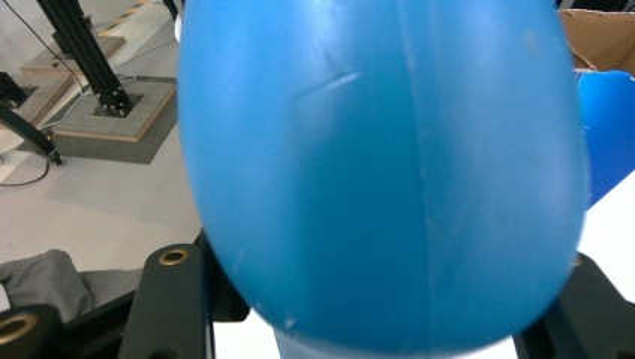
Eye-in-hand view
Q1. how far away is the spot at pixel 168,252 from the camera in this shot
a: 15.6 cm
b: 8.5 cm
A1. b

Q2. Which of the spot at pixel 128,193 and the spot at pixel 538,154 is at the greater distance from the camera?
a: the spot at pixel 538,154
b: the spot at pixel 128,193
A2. b

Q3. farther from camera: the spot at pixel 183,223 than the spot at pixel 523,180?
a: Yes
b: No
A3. a

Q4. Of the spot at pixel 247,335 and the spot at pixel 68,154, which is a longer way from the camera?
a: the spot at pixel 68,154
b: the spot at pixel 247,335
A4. a

